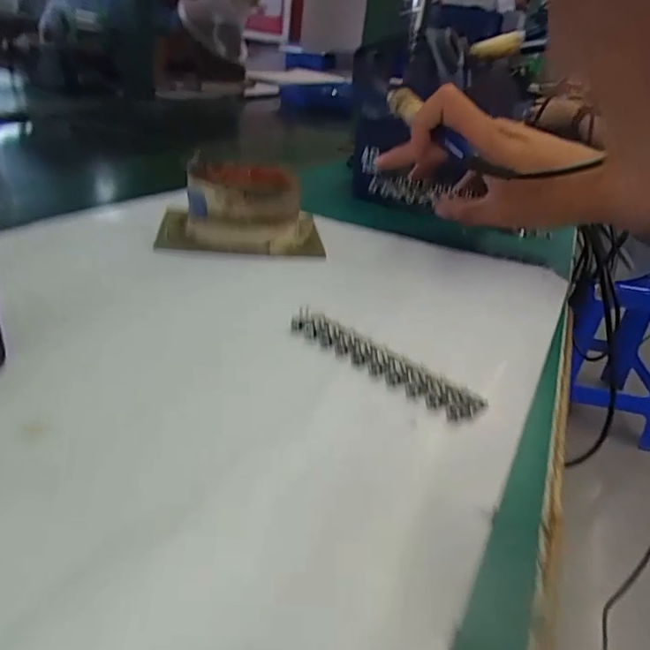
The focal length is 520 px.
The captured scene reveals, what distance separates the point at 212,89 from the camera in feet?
3.822

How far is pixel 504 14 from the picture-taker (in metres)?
1.854

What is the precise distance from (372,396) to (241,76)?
47.17 inches

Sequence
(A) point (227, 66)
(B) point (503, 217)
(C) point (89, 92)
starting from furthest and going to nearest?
1. (A) point (227, 66)
2. (C) point (89, 92)
3. (B) point (503, 217)

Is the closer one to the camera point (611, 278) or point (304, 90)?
point (611, 278)

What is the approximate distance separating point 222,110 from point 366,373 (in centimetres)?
91.0

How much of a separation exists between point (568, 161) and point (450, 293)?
0.111 meters

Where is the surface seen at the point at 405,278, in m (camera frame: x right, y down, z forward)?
(0.059, -0.034, 0.379)

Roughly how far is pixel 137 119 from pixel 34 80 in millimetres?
249

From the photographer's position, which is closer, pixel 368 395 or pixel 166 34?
pixel 368 395

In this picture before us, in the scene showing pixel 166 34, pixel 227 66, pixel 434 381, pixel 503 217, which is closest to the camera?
pixel 434 381

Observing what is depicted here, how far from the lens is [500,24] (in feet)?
6.093

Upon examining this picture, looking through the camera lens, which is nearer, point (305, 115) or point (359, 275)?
point (359, 275)

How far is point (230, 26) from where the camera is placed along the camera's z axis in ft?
3.542

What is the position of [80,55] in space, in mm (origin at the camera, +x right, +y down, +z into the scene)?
(-426, -471, 913)

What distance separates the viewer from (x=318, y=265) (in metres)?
0.376

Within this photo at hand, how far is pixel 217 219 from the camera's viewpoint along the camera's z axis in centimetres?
36.4

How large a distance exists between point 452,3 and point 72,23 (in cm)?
147.7

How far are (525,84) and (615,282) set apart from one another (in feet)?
1.125

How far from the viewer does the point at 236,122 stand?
102.7 cm

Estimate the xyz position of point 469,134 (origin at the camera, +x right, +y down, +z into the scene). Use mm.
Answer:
(97, -127, 350)

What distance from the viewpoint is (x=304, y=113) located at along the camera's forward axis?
3.390ft

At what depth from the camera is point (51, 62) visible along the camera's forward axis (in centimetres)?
92.3
